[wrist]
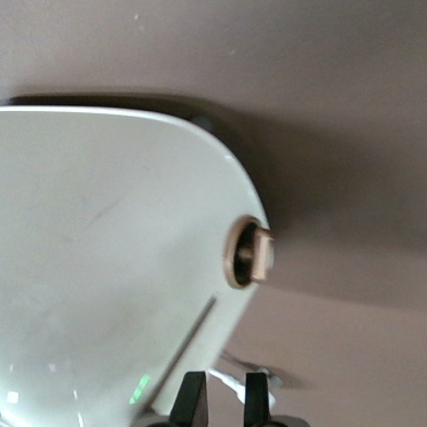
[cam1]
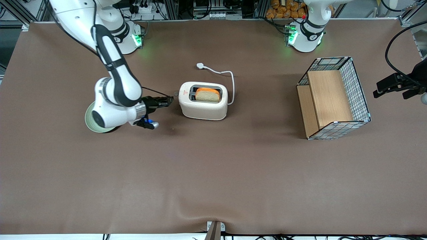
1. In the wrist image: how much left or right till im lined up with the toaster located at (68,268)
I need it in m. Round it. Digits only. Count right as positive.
-0.06
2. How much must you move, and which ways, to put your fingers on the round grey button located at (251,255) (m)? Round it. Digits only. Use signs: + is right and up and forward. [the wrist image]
0.01, 0.03, 0.08
